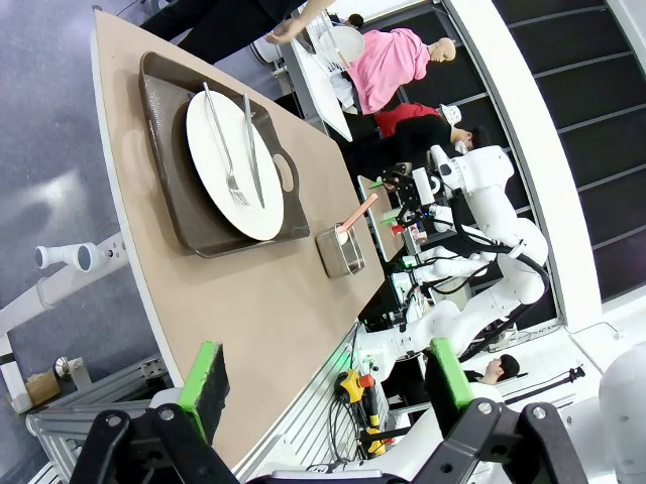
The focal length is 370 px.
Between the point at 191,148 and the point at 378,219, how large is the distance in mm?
2079

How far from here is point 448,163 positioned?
765 mm

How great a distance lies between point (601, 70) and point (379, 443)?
5177 mm

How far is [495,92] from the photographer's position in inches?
161.32

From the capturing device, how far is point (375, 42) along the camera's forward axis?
202.9 cm

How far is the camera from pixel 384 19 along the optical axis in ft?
14.444

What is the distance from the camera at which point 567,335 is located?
4.219 m

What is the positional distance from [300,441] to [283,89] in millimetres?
3045

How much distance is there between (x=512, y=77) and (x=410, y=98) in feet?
4.677

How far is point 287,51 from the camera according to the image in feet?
4.596

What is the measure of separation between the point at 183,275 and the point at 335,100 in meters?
1.701

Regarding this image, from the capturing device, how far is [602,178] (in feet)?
12.573

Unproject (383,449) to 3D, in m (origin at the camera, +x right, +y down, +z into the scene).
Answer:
(0.193, 0.642, 1.036)

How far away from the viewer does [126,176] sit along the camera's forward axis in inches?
13.79

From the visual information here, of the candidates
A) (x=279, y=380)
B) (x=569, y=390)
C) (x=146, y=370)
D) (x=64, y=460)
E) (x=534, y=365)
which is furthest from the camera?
(x=534, y=365)

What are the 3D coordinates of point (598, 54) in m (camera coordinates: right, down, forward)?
(3.656, -2.556, 3.371)

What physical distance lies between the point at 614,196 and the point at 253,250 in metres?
5.258

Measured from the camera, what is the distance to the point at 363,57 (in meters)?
2.088

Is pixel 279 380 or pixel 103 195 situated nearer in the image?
pixel 279 380

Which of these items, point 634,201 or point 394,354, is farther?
point 634,201

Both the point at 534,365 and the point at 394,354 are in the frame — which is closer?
the point at 394,354

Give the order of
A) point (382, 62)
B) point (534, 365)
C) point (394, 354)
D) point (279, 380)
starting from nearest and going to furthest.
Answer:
point (279, 380), point (394, 354), point (382, 62), point (534, 365)

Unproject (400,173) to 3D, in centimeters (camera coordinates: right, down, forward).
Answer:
(18.0, -17.0, 82.5)
